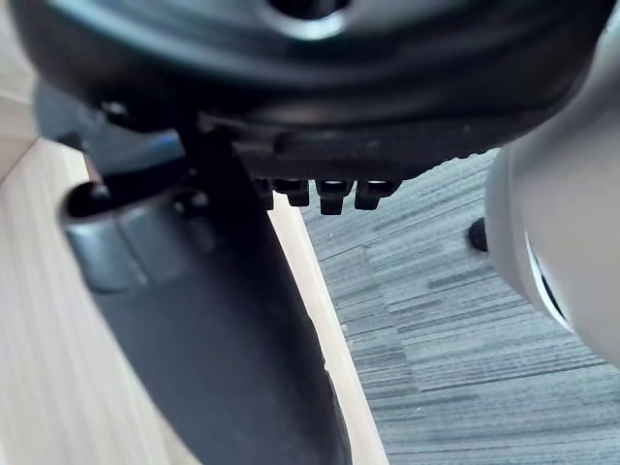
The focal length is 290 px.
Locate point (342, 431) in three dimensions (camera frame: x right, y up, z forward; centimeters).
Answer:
(0.8, -5.8, 8.6)

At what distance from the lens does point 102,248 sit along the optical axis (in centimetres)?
4.4

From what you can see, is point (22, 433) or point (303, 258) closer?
point (22, 433)

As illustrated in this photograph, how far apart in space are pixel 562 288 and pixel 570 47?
15.4cm

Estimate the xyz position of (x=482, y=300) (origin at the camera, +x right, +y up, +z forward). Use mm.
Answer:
(305, -122, 537)

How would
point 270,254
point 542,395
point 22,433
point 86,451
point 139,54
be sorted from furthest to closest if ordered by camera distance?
point 542,395 > point 22,433 > point 86,451 > point 270,254 > point 139,54

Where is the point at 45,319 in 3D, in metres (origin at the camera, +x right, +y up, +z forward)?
(-0.302, -0.095, 0.320)

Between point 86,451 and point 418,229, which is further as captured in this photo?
point 418,229

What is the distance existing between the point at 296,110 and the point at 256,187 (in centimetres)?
2.5

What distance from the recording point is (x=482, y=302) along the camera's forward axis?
0.537m

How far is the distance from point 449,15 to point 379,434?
0.764 m

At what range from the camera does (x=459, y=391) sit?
0.561 metres

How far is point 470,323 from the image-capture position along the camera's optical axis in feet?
1.797

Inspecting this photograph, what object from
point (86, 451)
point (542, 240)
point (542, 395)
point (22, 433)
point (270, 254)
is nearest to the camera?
point (270, 254)

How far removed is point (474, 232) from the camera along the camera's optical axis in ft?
1.735

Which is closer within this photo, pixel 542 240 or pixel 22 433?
pixel 542 240

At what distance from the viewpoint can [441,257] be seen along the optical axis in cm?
56.4

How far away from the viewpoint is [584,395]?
47.5cm

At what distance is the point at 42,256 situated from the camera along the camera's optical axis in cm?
31.3

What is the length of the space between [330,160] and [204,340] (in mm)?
48

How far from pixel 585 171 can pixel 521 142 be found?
0.041m

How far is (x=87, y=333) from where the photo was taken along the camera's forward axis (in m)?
0.282

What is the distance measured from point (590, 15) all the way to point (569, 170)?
0.114 metres
